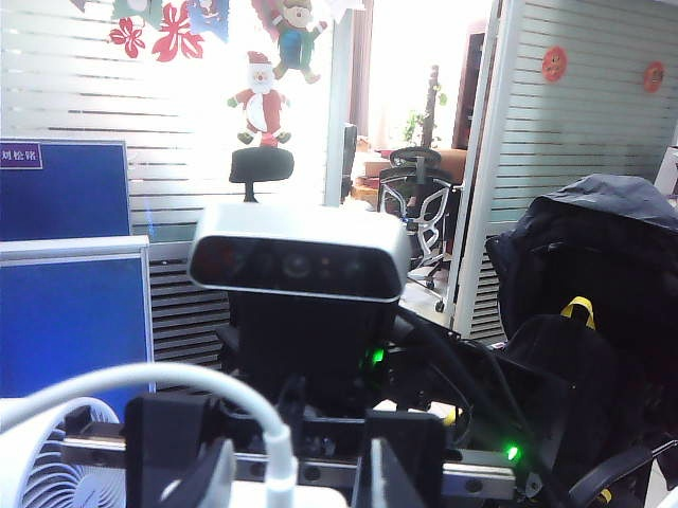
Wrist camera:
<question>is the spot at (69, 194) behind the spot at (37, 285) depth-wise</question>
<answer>Yes.</answer>
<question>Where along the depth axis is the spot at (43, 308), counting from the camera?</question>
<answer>0.608m.</answer>
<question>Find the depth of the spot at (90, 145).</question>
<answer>1.583m.</answer>
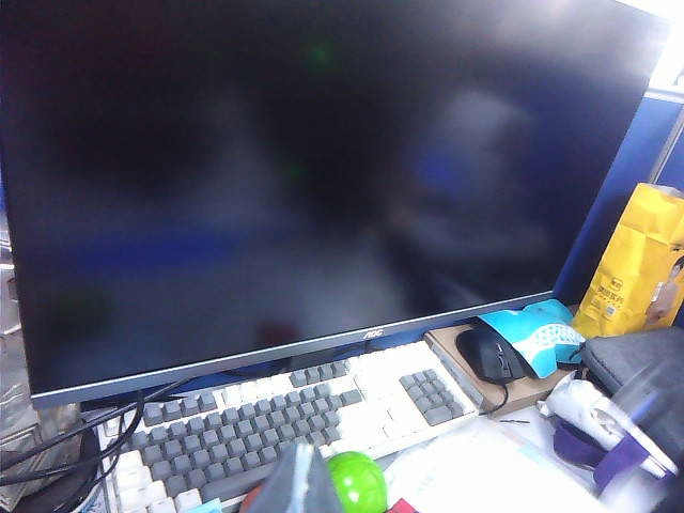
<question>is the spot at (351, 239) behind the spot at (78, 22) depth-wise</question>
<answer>Yes.</answer>
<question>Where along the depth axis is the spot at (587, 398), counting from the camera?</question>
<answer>0.672m.</answer>
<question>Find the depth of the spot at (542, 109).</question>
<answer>0.472m.</answer>
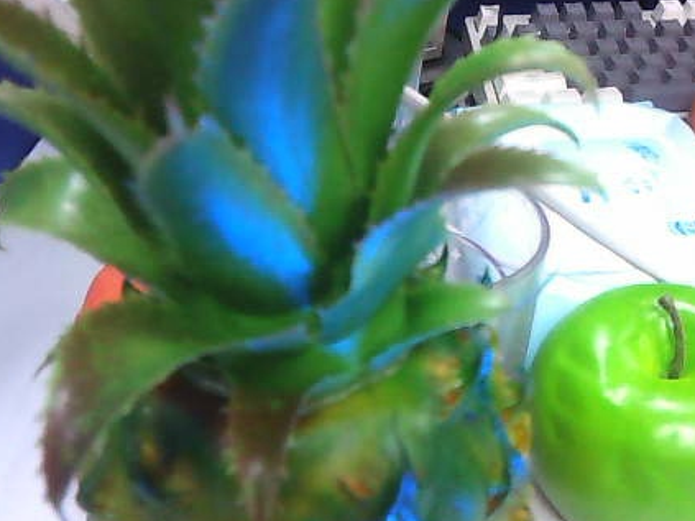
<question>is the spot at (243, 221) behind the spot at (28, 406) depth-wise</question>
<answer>No.</answer>
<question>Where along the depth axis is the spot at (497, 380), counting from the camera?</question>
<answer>0.129m.</answer>
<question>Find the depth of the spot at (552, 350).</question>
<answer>0.218m.</answer>
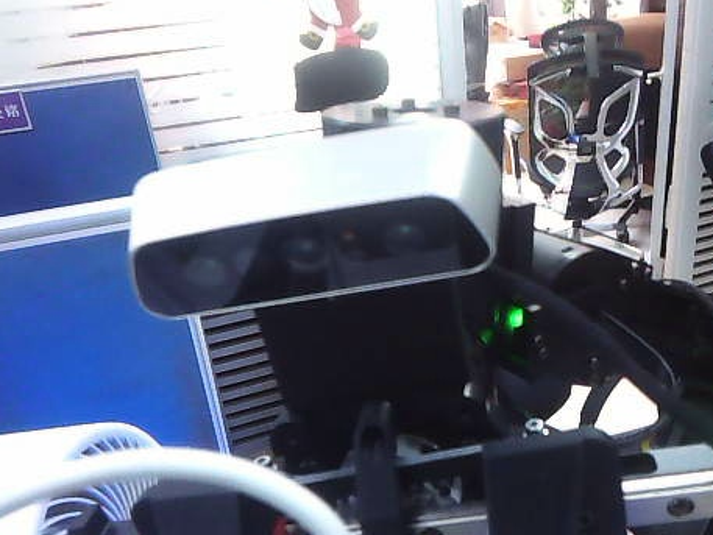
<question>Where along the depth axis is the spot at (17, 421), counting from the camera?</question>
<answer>0.696m.</answer>
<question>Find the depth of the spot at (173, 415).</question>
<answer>0.741m.</answer>
